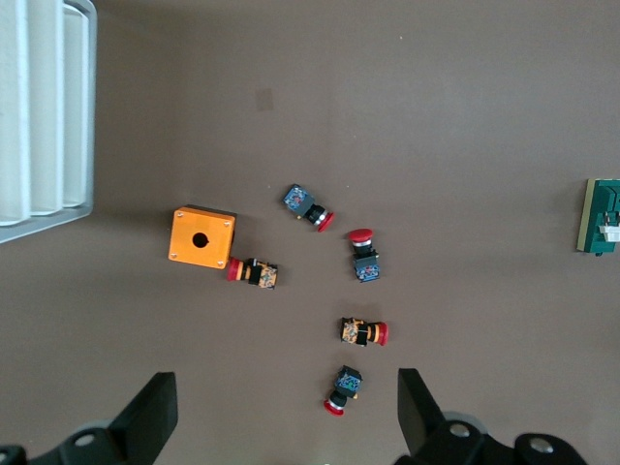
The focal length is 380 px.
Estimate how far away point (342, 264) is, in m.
0.60
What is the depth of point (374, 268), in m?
0.58
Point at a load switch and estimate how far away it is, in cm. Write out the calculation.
Location: (603, 215)
Edges: (598, 178), (598, 255)
Size in pixels = 255 - 178 = 77 px
Actual size ≈ 12.4 cm
Distance from the camera = focal length × actual size / size in pixels = 380 × 12.4 / 77 = 61.2 cm
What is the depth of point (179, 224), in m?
0.51
